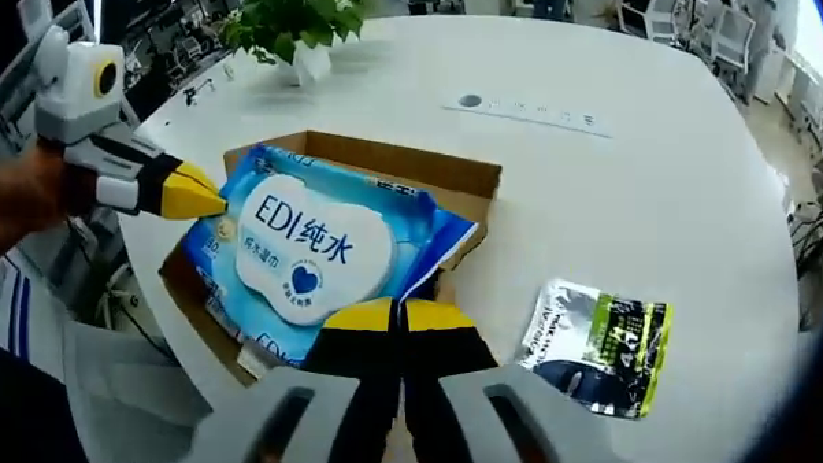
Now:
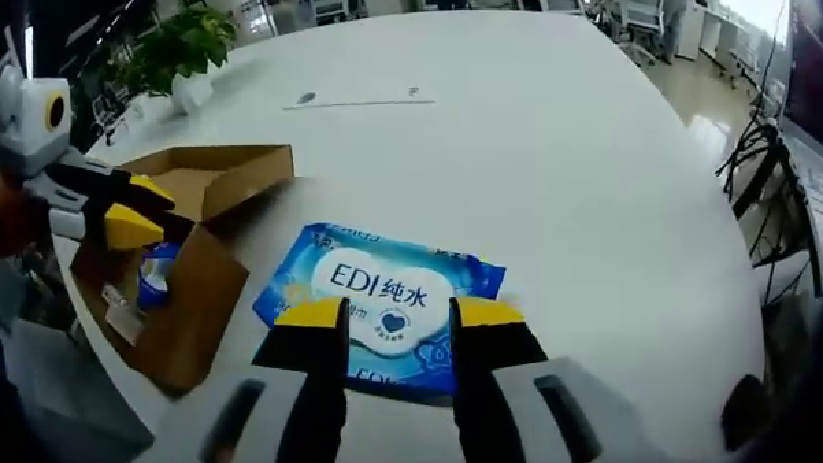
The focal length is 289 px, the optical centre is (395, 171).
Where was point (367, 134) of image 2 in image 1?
[556, 161]
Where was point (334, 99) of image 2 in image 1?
[502, 109]
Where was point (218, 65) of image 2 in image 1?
[343, 38]
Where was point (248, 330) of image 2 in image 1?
hidden
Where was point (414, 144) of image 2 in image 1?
[603, 182]
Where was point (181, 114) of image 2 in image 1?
[291, 86]
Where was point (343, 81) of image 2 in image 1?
[504, 88]
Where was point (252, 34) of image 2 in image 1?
hidden
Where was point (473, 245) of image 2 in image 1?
[658, 293]
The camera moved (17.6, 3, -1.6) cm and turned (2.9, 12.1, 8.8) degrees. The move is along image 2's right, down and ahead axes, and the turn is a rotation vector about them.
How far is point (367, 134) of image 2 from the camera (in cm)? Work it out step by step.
Match in image 1: (556, 161)
Lens distortion: too large to triangulate
Estimated depth ≈ 40.4 cm
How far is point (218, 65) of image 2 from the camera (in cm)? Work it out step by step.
Match in image 1: (343, 38)
Lens distortion: too large to triangulate
Estimated depth ≈ 68.6 cm
